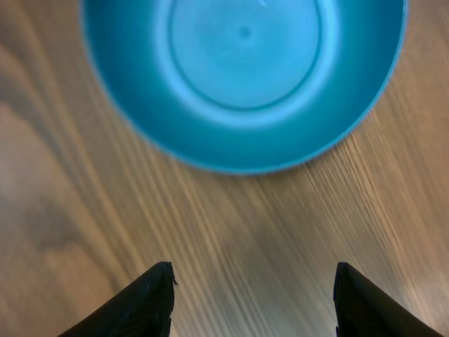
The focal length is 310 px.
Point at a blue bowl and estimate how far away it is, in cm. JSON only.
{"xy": [243, 80], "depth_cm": 23.8}
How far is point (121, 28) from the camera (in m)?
0.214
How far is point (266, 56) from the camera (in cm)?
23.5
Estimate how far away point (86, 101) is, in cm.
24.1
